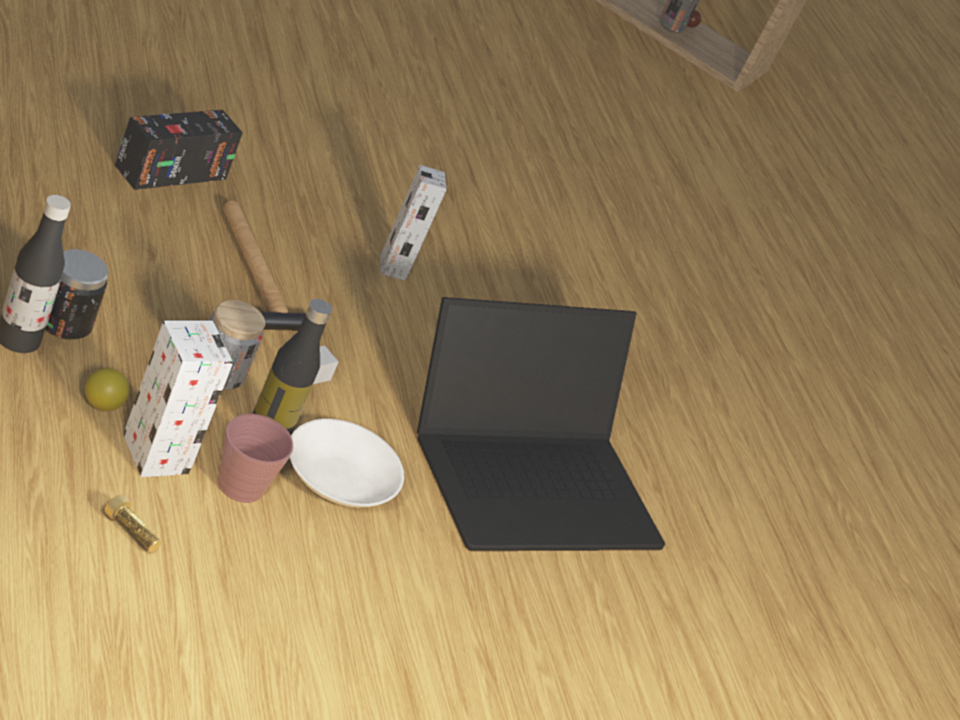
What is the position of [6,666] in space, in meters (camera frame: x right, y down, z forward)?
(-0.523, 0.339, 1.985)

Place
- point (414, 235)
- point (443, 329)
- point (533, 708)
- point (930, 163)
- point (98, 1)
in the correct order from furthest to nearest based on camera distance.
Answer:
point (930, 163) → point (98, 1) → point (414, 235) → point (443, 329) → point (533, 708)

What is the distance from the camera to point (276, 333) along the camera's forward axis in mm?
2618

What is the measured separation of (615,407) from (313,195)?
24.77 inches

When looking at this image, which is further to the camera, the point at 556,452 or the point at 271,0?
the point at 271,0

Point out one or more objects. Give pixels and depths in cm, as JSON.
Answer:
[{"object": "hammer", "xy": [261, 274], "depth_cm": 267.3}, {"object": "box", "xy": [178, 149], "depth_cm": 275.1}]

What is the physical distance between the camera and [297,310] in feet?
8.789

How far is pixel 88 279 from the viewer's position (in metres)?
2.381

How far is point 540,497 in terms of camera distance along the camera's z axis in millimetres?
2539

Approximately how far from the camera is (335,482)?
2.414m

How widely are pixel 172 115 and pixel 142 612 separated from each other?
94.5cm

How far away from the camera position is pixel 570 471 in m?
2.612

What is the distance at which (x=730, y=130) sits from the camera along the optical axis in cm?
369.9

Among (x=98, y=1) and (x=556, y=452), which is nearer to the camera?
(x=556, y=452)

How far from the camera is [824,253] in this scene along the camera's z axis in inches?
135.65

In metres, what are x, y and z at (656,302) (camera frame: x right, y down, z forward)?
(0.303, -0.099, 3.079)

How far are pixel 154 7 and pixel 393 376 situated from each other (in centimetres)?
96.5

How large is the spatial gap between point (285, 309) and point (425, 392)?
256mm
